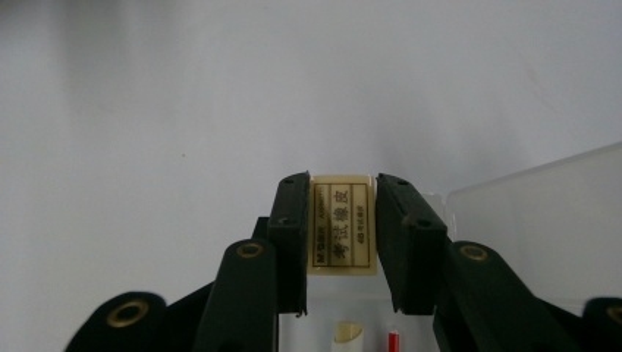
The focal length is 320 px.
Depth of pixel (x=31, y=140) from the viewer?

Roughly 6.7 in

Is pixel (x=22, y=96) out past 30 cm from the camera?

No

